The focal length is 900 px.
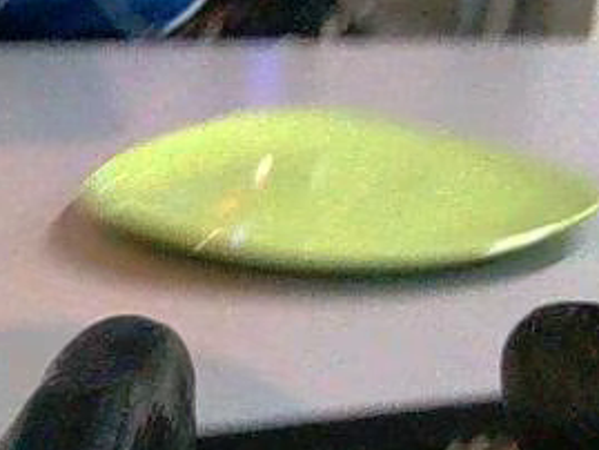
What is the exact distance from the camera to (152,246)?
1.229 ft

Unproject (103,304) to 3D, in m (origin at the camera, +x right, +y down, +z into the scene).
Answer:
(-0.070, 0.028, 0.321)

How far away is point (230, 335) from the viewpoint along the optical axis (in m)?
0.299

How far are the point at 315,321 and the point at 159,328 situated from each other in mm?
216

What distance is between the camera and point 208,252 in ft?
1.180

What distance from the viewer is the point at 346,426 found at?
0.252 meters

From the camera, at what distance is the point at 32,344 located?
0.289 m

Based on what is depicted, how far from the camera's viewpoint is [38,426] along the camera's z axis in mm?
72

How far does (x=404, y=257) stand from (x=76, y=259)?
131mm

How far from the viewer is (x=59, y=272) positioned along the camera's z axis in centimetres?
34.8

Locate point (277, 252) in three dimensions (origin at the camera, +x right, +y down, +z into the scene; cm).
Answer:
(-0.8, 1.0, 33.3)

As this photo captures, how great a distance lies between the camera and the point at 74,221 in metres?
0.403

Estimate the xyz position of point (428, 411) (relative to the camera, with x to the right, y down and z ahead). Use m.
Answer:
(0.037, 0.054, 0.258)

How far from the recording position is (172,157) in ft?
1.533

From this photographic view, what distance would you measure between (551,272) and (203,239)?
135 millimetres
